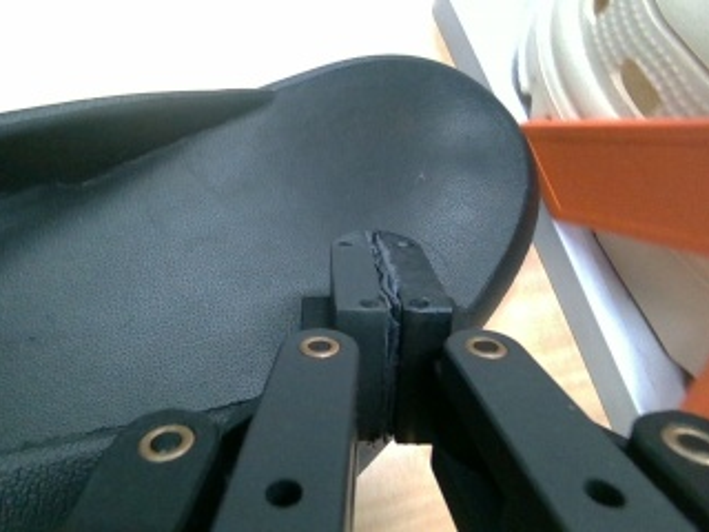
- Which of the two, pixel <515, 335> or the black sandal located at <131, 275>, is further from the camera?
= pixel <515, 335>
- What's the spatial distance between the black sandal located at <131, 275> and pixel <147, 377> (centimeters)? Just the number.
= 2.4
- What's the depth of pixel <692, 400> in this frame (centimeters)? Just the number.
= 10.8
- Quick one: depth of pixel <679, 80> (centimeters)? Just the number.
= 12.4
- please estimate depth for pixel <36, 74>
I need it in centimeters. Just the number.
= 15.0
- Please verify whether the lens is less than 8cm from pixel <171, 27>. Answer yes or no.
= no
